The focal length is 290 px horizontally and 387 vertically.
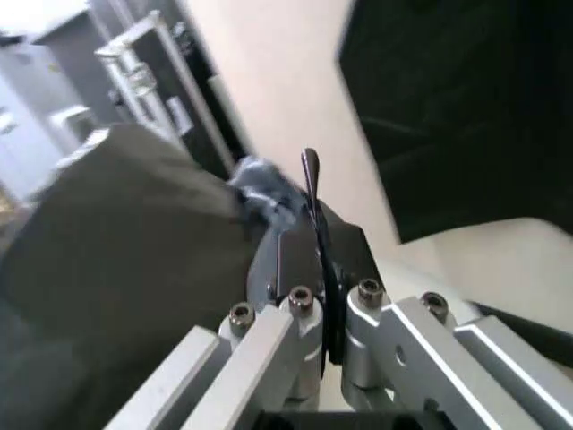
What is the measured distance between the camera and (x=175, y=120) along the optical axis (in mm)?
1193

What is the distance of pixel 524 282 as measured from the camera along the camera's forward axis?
0.44m

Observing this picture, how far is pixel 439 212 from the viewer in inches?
16.81

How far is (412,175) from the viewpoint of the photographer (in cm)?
41.6

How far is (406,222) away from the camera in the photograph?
459mm

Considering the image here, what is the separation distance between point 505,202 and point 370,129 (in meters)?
0.19

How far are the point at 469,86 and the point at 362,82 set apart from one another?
0.12 metres

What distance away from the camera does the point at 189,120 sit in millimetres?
1210

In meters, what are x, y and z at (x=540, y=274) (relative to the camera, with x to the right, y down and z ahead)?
(0.369, 0.061, 0.410)

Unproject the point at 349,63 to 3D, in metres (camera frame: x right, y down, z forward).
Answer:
(0.086, -0.149, 0.371)

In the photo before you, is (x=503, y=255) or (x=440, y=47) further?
(x=503, y=255)

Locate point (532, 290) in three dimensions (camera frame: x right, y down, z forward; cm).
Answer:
(37.9, 8.3, 43.5)

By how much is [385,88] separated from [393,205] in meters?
0.15

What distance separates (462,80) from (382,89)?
88 millimetres

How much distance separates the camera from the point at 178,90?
3.809 feet

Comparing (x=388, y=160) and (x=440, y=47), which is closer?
(x=440, y=47)

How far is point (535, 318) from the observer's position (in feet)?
1.49

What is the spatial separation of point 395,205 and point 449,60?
18.4 centimetres

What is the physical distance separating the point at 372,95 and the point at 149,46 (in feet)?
3.29

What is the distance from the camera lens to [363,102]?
386 millimetres
